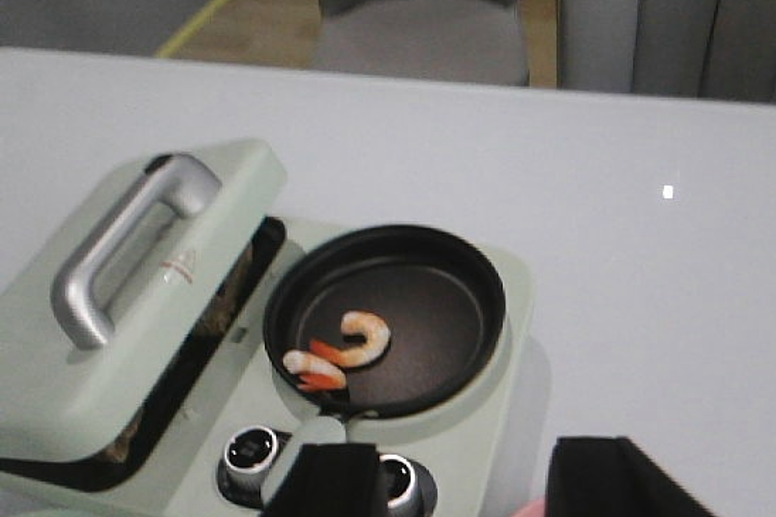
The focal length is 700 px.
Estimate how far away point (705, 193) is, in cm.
64.7
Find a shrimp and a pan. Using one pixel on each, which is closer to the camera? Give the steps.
Shrimp: at (319, 374), depth ~ 44.0 cm
Pan: at (419, 276), depth ~ 52.1 cm
Compare the depths: 44.0 < 52.1
Closer: shrimp
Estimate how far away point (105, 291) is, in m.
0.43
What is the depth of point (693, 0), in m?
1.09
